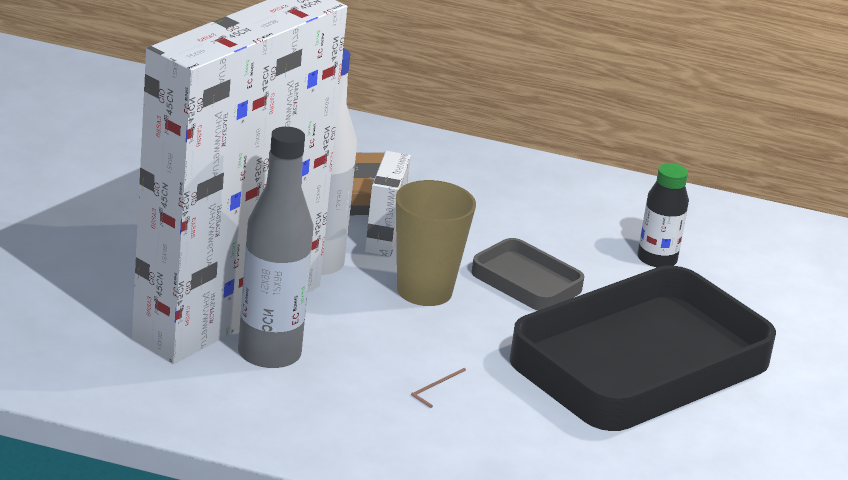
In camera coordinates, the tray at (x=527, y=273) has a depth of 7.8 feet.
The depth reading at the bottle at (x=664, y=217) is 7.8 feet.
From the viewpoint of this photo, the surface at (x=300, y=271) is 7.0 feet away.
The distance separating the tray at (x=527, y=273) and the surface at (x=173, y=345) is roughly 1.3 feet.
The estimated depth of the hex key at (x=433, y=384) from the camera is 7.1 feet.
